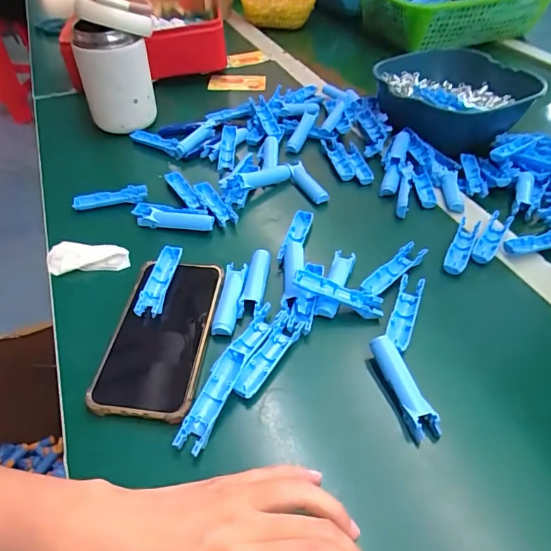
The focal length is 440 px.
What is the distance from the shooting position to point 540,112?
2.969 ft

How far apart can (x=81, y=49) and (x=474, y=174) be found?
1.579 ft

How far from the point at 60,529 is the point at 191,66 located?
2.286 feet

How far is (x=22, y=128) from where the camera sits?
2315mm

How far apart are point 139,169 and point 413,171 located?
0.356 meters

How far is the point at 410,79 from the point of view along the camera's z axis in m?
0.642

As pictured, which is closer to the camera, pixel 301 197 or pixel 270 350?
pixel 270 350

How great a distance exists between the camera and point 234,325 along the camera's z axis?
354mm

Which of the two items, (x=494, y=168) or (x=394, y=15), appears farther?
(x=394, y=15)

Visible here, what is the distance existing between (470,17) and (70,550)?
1.046 meters

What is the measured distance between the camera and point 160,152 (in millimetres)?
569

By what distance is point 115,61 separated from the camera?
50.5cm

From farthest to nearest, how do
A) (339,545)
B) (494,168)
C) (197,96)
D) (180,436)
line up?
(197,96) → (494,168) → (180,436) → (339,545)

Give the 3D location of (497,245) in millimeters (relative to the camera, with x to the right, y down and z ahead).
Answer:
(211, -28, 428)

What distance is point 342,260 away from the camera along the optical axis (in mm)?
399

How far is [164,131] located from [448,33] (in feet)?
2.071

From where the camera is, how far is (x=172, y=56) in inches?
27.69

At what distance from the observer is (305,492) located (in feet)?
0.764

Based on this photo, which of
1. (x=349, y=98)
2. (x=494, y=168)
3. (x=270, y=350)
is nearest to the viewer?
(x=270, y=350)

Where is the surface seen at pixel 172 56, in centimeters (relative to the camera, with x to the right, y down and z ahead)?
(-16.4, -34.6, 70.3)

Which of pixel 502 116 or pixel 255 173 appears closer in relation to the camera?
pixel 255 173

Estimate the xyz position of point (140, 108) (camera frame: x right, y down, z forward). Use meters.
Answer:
(-0.176, -0.216, 0.571)

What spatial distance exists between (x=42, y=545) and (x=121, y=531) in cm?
4.4
